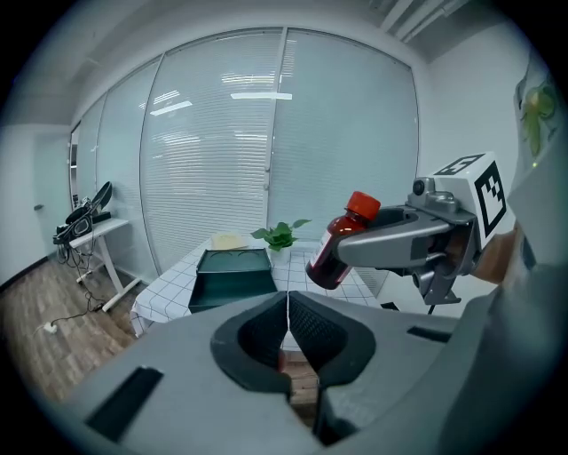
> How far do you reckon the green box at (233, 277) is from the point at (211, 258)? Give it in centimetres.
A straight line from the green box at (233, 277) to the point at (211, 258) would be 12.7 centimeters long.
> Given 20 centimeters, is the green box at (233, 277) nearer the camera than that? Return a boolean.
false
> Can you estimate how far the point at (254, 156) is from the point at (242, 275)? Give it in centimetres.
The Euclidean distance from the point at (242, 275) to the point at (254, 156) measures 68.4 centimeters.
> For the log: distance between the point at (351, 209) and the point at (211, 218)? Give it in centimetres.
The point at (211, 218) lies at a distance from the point at (351, 209) of about 94.7 centimeters.
> What's the camera's distance to the point at (242, 275)? Give it in centimetres.
The point at (242, 275) has a depth from the camera of 41.6 centimeters.
> Find the real distance, not the image one, between the point at (386, 283) and the point at (275, 223). Give it in centimetres.
Between the point at (386, 283) and the point at (275, 223), the distance is 114.0 centimeters.
